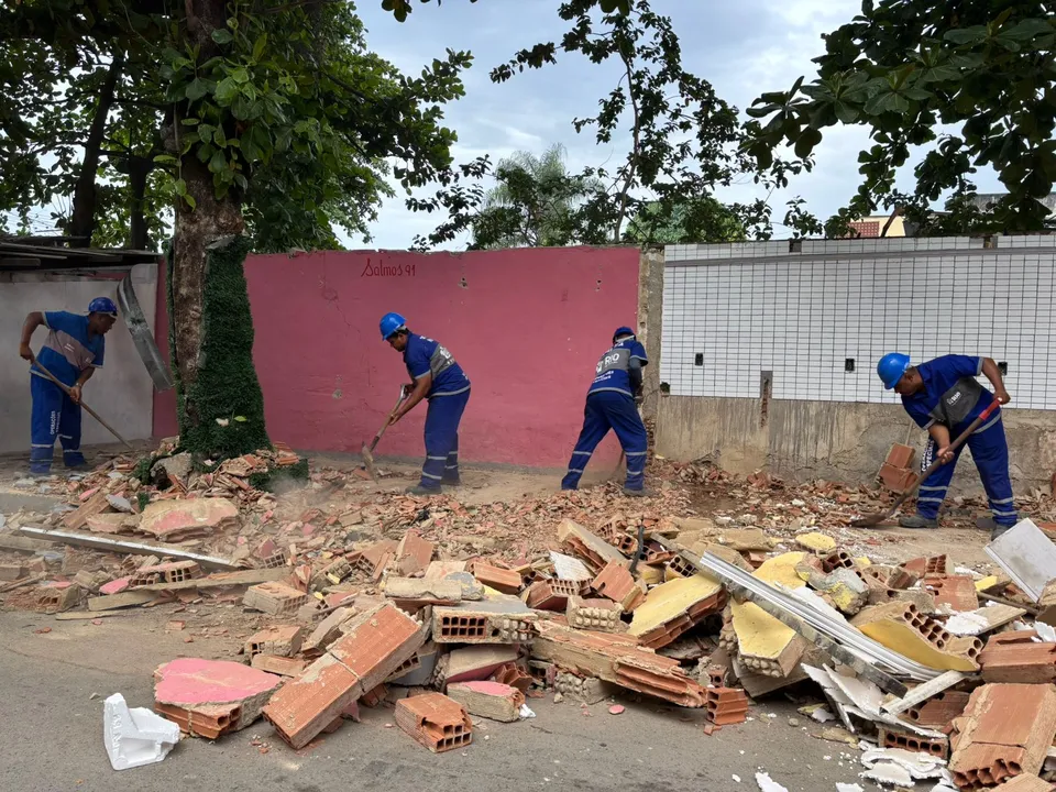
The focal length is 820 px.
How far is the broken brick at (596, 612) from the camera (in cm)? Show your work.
Endpoints: (565, 616), (625, 624)
True span ≈ 30.7 cm
Span in pixels = √((625 − 565)² + (624 − 616)²) = 61 px
Distance from the camera = focal length × true span / span in pixels = 820 × 30.7 / 61 = 412.7 cm
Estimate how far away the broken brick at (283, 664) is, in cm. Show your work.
Endpoints: (250, 662), (304, 668)
True span ≈ 24.9 cm
Span in pixels = √((304 − 250)² + (668 − 662)²) = 54 px
Distance from the camera = focal length × true span / span in pixels = 820 × 24.9 / 54 = 378.1 cm
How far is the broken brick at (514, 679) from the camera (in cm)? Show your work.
Endpoints: (495, 669), (531, 684)
True span ≈ 17.7 cm
Span in pixels = √((531 − 495)² + (684 − 669)²) = 39 px
Distance from the camera = focal length × true span / span in pixels = 820 × 17.7 / 39 = 372.2 cm
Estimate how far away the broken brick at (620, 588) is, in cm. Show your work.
Endpoints: (599, 571), (640, 599)
True span ≈ 27.8 cm
Span in pixels = √((640 − 599)² + (599 − 571)²) = 50 px
Distance from the camera = focal length × true span / span in pixels = 820 × 27.8 / 50 = 455.9 cm
